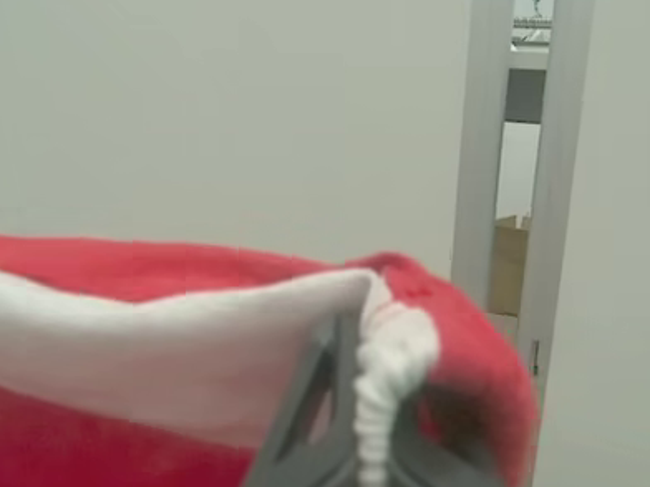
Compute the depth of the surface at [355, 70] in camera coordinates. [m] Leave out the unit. 0.768
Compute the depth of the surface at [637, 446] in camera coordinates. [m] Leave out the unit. 0.731
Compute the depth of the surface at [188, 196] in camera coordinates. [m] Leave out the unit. 0.848
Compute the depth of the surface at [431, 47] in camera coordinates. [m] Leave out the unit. 0.741
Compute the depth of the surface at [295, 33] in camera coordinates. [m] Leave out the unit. 0.779
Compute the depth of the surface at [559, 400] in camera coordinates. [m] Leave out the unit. 0.750
